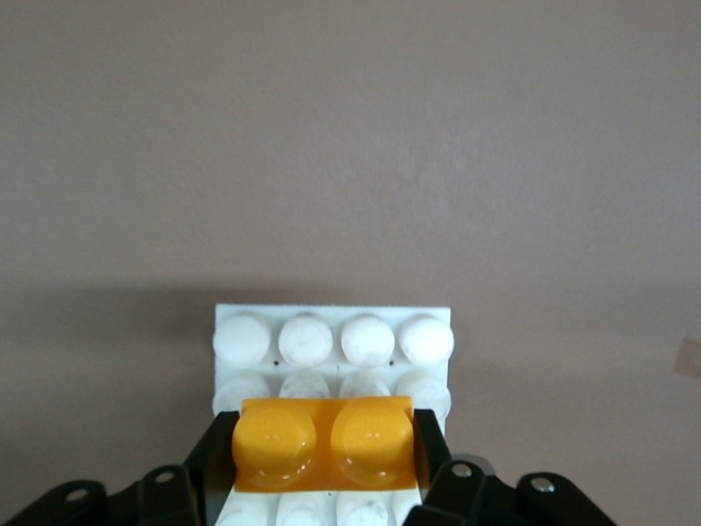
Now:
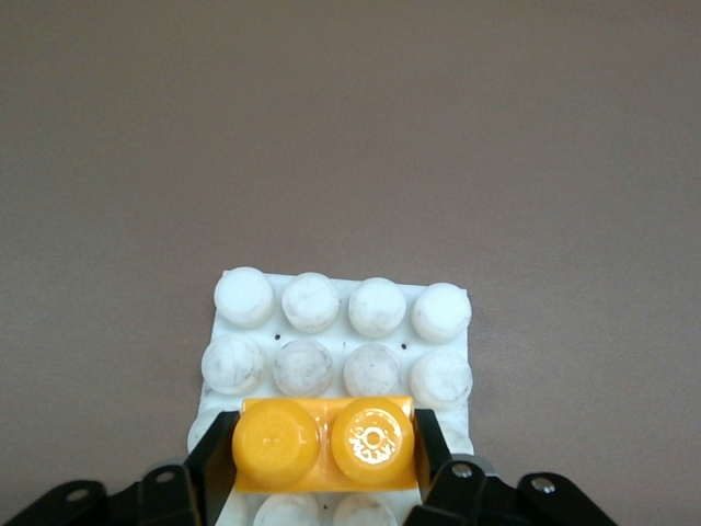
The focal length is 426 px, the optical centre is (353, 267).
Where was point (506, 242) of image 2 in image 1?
[490, 256]
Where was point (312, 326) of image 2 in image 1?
[309, 367]
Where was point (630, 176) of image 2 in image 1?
[622, 173]
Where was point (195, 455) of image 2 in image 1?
on the gripper
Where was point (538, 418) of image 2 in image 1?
[503, 413]
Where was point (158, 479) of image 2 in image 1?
on the gripper
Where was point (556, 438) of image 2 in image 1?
[516, 428]
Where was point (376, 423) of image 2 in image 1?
moved
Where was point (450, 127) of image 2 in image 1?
[441, 121]
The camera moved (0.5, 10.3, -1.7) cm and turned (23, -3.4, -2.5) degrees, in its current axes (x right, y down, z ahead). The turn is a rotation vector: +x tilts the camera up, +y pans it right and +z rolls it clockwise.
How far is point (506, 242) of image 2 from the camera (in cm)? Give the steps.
Match in image 1: (490, 256)
Lens distortion: small
With the camera's turn undone = (490, 256) rotated by (-23, 3.4, 2.5) degrees = (527, 444)
Parallax in y = 444 - 242 = 202 px
Pixels from centre = 444 - 267 = 177 px
Depth = (focal length * move down - pixels from centre * move ahead) / parallax = (426 * 10.3 - 177 * (-1.7)) / 202 = (4387.8 - (-300.9)) / 202 = 4688.7 / 202 = 23.2 cm
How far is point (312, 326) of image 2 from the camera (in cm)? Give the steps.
Match in image 1: (309, 367)
Lens distortion: small
With the camera's turn undone = (309, 367) rotated by (-23, 3.4, 2.5) degrees = (319, 576)
Parallax in y = 576 - 326 = 250 px
Pixels from centre = 576 - 267 = 309 px
Depth = (focal length * move down - pixels from centre * move ahead) / parallax = (426 * 10.3 - 309 * (-1.7)) / 250 = (4387.8 - (-525.3)) / 250 = 4913.1 / 250 = 19.7 cm
